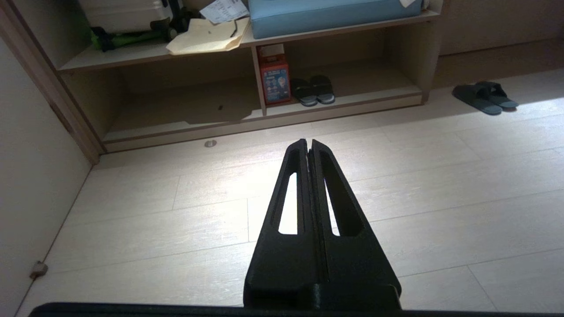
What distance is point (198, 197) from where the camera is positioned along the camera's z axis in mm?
1123

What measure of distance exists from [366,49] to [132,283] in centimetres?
166.0

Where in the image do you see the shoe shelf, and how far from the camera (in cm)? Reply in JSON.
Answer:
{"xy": [375, 90], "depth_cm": 146.8}

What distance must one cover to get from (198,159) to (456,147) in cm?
110.7

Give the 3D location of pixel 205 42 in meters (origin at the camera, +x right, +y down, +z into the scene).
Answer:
(-0.322, -0.488, 1.183)

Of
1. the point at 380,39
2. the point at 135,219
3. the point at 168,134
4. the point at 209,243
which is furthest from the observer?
the point at 380,39

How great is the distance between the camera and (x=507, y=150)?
114.0cm

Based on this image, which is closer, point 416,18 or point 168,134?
point 416,18

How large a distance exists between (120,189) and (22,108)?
43.6 centimetres

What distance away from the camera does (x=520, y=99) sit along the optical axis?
4.593 ft

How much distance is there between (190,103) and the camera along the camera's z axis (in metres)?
1.56

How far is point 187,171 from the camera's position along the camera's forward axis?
1.25 m

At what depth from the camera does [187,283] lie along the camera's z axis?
0.86 meters

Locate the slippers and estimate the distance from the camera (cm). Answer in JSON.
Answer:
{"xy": [485, 97], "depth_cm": 140.8}

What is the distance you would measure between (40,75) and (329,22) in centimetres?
115.1

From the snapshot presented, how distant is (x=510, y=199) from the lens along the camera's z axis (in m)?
0.96

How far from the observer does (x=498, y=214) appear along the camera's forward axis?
0.92 meters

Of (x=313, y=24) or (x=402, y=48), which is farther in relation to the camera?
(x=402, y=48)

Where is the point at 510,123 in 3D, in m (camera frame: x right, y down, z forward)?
(1.008, -0.166, 1.269)
